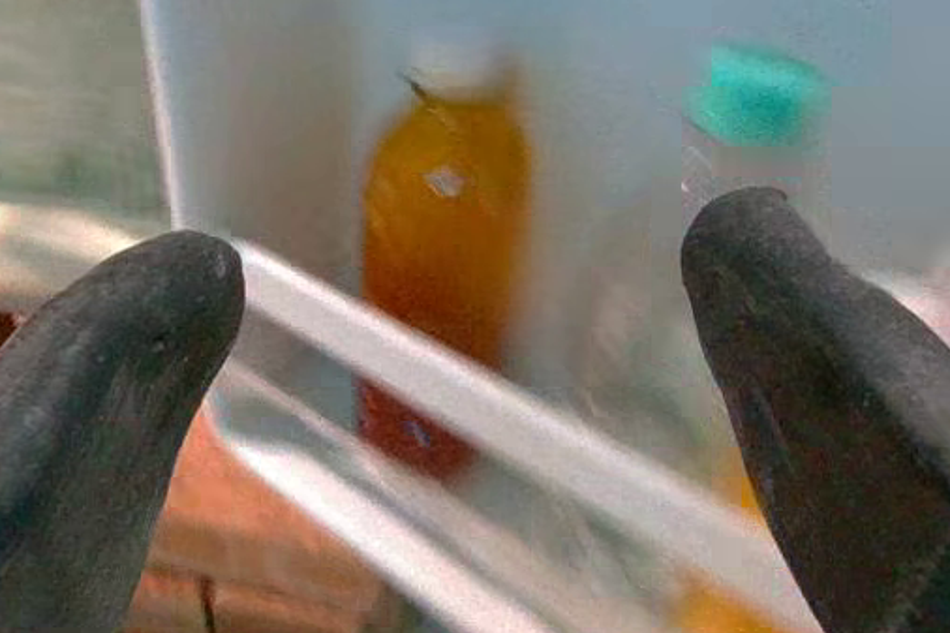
Is it the green cap at 759,96 or the bottle at 445,188 that's farther from the camera?
[a] the green cap [b] the bottle
=> [b]
How far from the camera would you say the white cap at 455,62 is?
[a] 119 millimeters [b] 62 millimeters [c] 443 millimeters [d] 230 millimeters
=> [d]
need width of the green cap at 759,96
[a] 47 millimeters [b] 24 millimeters [c] 91 millimeters [d] 177 millimeters
=> [b]
Q: distance between the green cap at 759,96 and the white cap at 455,62?
[a] 137 millimeters [b] 94 millimeters [c] 293 millimeters [d] 200 millimeters
=> [b]
